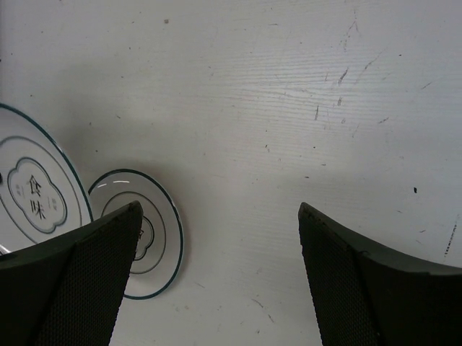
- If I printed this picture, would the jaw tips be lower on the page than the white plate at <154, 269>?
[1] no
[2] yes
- [1]
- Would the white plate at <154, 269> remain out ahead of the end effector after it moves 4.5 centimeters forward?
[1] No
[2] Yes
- [2]
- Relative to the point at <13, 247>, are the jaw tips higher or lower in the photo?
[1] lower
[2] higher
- [2]
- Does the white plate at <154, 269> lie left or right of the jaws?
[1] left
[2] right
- [1]
